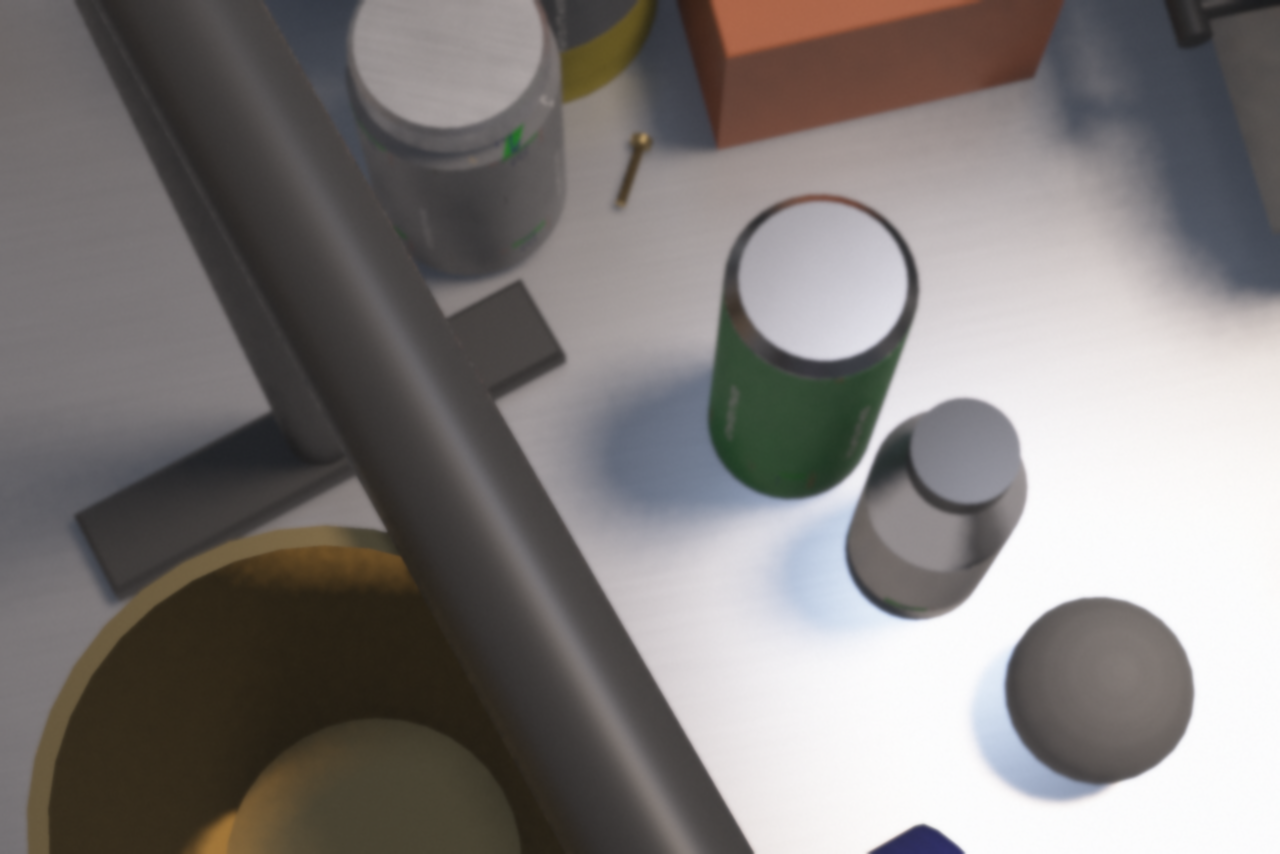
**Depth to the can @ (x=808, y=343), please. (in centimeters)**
63.2 centimetres

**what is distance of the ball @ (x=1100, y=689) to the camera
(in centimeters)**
68.5 centimetres

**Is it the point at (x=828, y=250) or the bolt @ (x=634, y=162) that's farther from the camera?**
the bolt @ (x=634, y=162)

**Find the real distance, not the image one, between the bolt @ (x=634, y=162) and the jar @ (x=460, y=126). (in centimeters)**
12.4 centimetres

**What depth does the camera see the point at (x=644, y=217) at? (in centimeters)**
78.6 centimetres

